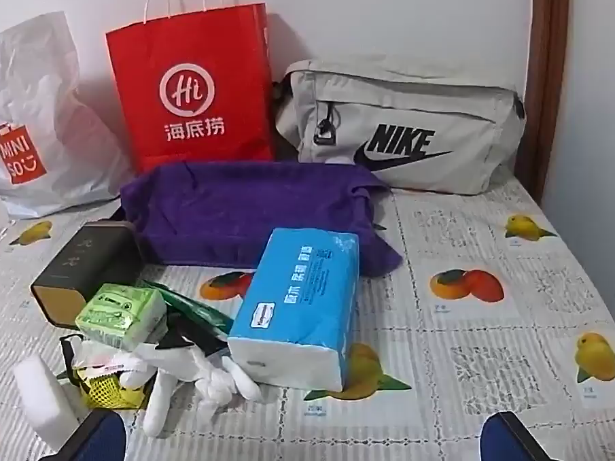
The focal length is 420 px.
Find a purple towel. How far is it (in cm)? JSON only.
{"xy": [191, 211], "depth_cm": 57.2}
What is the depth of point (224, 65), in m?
0.53
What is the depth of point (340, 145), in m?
0.57
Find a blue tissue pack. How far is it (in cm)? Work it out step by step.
Position in the image: (289, 334)
Endpoints: (243, 300), (352, 314)
Span in pixels = sqrt((352 - 243)^2 + (314 - 300)^2) = 110 px
Physical span ≈ 9.0 cm
Distance = focal length * physical span / span in pixels = 420 * 9.0 / 110 = 34.4 cm
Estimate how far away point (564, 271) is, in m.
0.44
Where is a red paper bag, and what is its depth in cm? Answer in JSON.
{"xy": [194, 86], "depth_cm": 55.0}
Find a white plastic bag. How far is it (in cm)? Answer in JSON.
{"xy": [51, 154], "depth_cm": 52.0}
